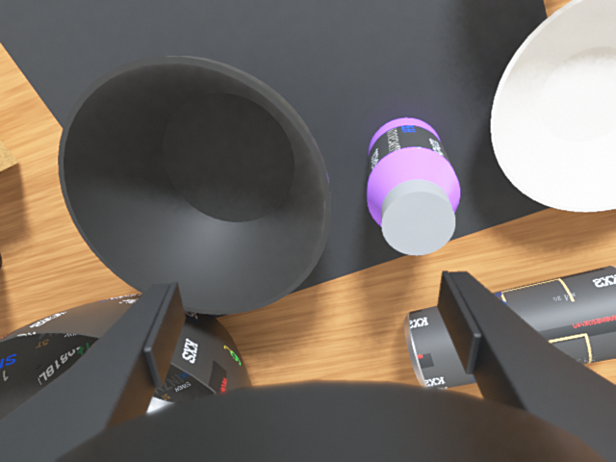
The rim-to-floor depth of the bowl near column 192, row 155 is 62 mm.
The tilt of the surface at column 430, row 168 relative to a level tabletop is 65 deg.
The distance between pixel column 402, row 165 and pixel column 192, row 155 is 139 mm.
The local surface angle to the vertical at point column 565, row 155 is 59 deg.
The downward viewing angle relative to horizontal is 60 deg.
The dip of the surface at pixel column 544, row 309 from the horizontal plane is 62 deg.
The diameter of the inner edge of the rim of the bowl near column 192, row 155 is 133 mm.
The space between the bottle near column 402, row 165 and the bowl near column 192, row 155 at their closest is 17 mm.
